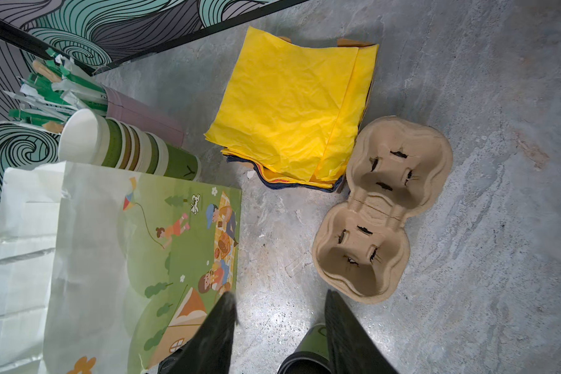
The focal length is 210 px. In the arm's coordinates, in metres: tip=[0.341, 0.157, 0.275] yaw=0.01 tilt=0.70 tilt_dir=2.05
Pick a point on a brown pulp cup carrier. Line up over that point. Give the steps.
Brown pulp cup carrier: pixel (401, 159)
Spot straight below the gripper: (331, 245)
Offset right in the image ≈ 0.094 m
Offset up in the image ≈ 0.110 m
Image right, in the arm's axes = (cos(yaw), sin(yaw)) = (cos(0.01), sin(0.01)) = (1.000, 0.010)
Image up, in the arm's axes = (-sin(yaw), cos(yaw)) = (-0.010, 1.000)
Move = offset right × image right + offset up × image up = 0.094 × (1.000, 0.010) + 0.110 × (-0.010, 1.000) = (0.093, 0.111) m
New position = tip + move = (0.341, 0.157) + (0.093, 0.111) = (0.434, 0.268) m
Distance to move = √(0.093² + 0.111²) = 0.145 m
Already lined up (within 0.02 m)? 0.145 ≥ 0.02, so no
